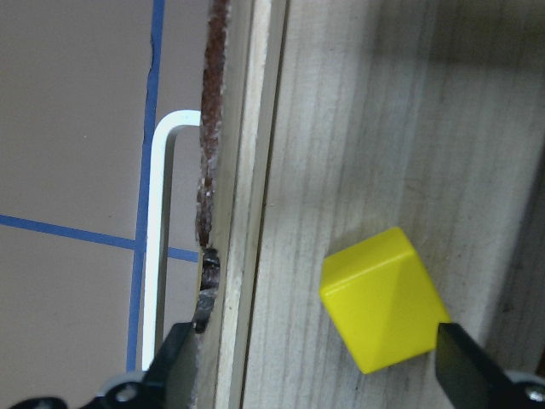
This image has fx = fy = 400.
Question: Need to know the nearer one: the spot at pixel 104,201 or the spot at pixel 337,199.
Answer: spot at pixel 337,199

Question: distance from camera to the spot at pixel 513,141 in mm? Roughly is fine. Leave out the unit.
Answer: 209

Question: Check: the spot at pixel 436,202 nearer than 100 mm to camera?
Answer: Nope

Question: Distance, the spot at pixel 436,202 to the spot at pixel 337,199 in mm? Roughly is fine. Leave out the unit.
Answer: 54

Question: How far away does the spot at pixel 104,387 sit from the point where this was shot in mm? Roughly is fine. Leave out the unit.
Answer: 422

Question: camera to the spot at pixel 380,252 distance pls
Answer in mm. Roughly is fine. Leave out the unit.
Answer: 197

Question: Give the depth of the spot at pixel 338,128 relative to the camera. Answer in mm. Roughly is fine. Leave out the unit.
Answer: 220

